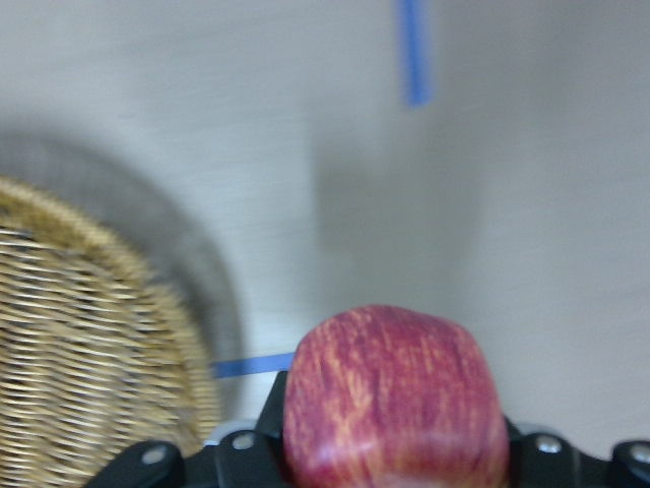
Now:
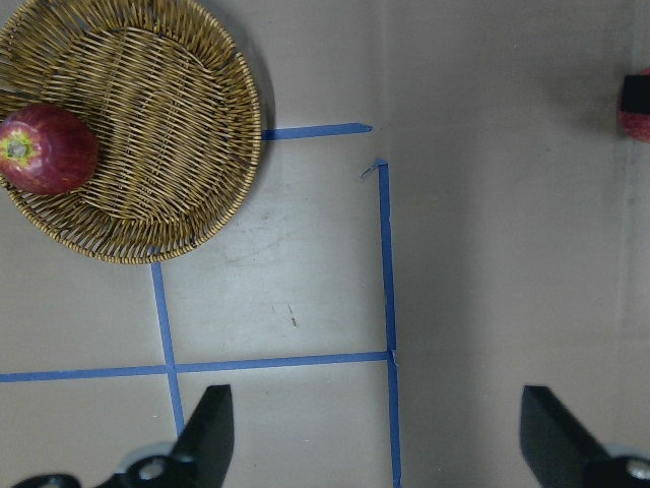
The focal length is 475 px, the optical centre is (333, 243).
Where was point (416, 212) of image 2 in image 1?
out of view
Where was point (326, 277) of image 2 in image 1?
out of view
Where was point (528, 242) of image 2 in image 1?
out of view
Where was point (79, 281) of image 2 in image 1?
out of view
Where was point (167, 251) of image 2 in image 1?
out of view
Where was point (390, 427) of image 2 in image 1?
out of view
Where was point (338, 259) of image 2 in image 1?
out of view
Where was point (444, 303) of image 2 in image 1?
out of view
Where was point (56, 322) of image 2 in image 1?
out of view
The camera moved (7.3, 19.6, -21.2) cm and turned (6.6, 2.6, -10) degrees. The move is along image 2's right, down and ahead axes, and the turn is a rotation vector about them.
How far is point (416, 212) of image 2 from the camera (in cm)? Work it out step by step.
Same point in image 1: out of view, so can't triangulate
Depth: about 46.4 cm
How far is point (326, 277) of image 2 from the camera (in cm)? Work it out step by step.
Same point in image 1: out of view, so can't triangulate
Depth: about 47.6 cm
